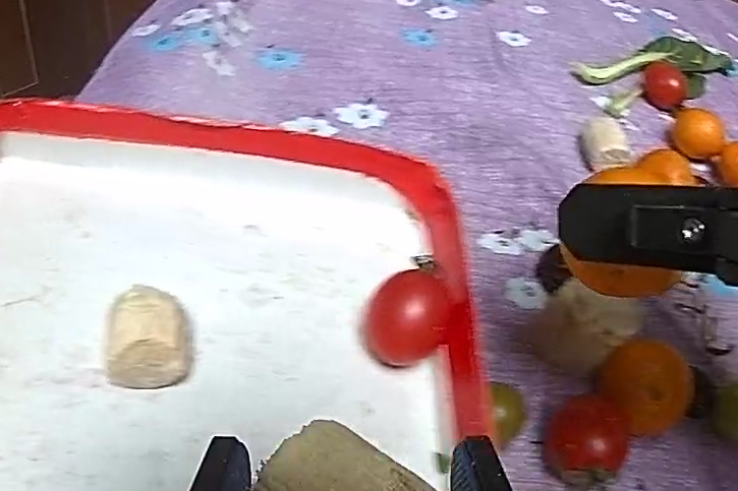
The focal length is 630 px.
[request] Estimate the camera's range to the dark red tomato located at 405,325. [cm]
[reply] I'd say 20.8 centimetres.
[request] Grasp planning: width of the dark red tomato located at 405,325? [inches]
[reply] Probably around 1.1 inches.
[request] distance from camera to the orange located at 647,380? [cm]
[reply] Around 20.4 centimetres.
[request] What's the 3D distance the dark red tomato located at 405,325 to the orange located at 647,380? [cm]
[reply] My estimate is 9.0 centimetres.
